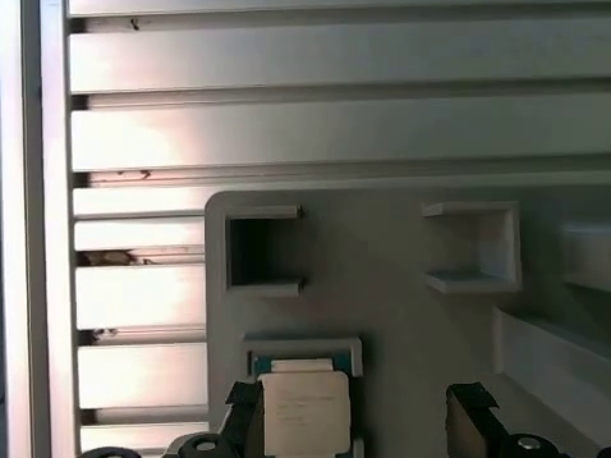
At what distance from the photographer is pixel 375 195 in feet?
0.816

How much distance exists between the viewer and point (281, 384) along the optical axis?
0.775 feet

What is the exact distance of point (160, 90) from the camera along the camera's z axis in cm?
25.7

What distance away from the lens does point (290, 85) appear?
255 millimetres

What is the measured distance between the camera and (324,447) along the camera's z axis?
0.777 feet

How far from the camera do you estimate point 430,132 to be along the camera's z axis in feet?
0.830

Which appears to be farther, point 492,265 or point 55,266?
point 55,266

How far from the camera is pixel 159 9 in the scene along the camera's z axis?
0.257 meters

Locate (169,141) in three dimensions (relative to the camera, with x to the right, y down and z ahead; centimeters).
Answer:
(-6.9, -4.5, 25.8)

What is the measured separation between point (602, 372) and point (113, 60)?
0.252 meters

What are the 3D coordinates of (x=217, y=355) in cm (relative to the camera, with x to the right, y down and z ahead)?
(-4.3, 6.1, 25.3)

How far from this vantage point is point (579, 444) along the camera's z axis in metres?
0.247

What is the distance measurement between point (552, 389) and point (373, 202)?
11.2 centimetres

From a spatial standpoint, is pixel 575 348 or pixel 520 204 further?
pixel 520 204

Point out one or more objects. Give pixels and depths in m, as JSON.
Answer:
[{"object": "cpu", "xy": [307, 416], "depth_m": 0.236}, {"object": "ribbed aluminium table", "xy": [380, 58], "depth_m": 0.253}]

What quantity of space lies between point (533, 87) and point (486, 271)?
3.90 inches

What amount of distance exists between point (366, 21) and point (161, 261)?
162mm
